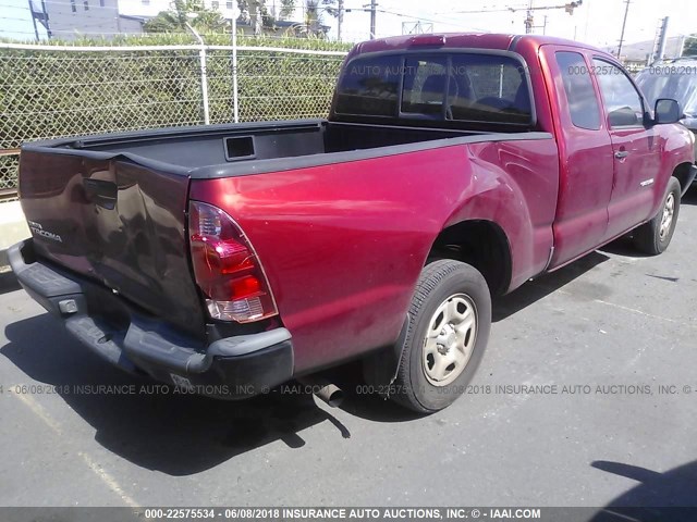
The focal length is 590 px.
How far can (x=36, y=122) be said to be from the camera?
22.5 ft

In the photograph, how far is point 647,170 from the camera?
16.3 ft

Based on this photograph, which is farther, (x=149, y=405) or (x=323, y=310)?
(x=149, y=405)

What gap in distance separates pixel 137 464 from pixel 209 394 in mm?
763

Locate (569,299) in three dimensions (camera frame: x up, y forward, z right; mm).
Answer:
(-319, 4875, 1820)

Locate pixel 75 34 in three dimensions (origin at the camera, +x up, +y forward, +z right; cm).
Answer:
(299, 779, -359)

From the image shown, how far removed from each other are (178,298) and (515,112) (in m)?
2.48

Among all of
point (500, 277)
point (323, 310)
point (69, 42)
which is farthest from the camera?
point (69, 42)

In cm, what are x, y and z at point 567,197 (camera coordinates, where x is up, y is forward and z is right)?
(41, 383, 142)

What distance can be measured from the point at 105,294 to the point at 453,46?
2.71 m

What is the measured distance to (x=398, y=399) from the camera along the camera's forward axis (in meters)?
3.04

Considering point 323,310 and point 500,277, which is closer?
point 323,310

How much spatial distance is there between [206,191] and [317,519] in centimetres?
143

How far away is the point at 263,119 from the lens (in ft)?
29.8

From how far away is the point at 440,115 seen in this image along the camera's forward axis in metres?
4.09

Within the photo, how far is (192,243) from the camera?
220 centimetres

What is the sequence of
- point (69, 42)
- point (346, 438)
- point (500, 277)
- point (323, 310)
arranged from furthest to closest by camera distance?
point (69, 42), point (500, 277), point (346, 438), point (323, 310)

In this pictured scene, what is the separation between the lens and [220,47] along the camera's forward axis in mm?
8008

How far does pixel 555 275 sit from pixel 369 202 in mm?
3520

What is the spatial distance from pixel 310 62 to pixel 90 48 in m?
3.63

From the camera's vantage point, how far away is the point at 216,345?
224 cm

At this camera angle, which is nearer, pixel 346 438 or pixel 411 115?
pixel 346 438

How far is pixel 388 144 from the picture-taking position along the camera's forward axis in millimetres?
4273
